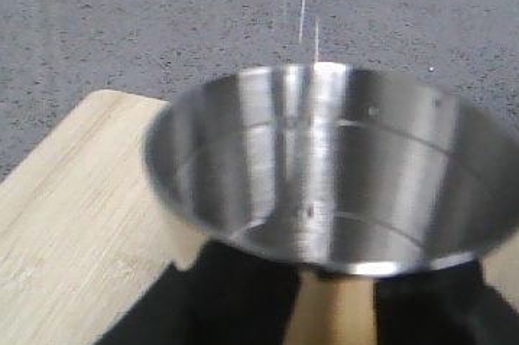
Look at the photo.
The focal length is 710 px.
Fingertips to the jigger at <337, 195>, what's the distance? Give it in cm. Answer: Straight-line range from the fingertips to the jigger at <337, 195>: 1.7 cm.
